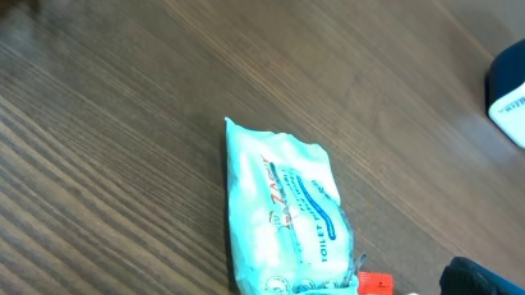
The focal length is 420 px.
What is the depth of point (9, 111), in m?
0.196
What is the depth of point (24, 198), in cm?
18.4
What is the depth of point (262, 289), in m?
0.193
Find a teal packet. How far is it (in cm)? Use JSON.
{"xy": [282, 213], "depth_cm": 21.3}
